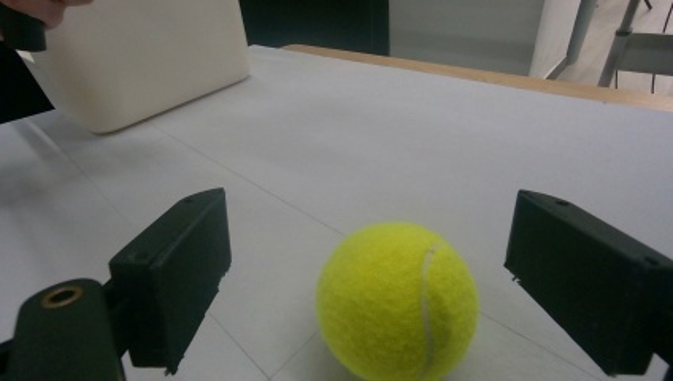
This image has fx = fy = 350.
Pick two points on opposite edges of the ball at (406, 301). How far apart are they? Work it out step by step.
Physical span ≈ 6.3 cm
Edge pixels: (316, 301), (478, 301)
Span in the image = 478 - 316 = 162 px
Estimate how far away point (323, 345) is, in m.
0.17
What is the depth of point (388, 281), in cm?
12.2
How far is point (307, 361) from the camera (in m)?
0.17
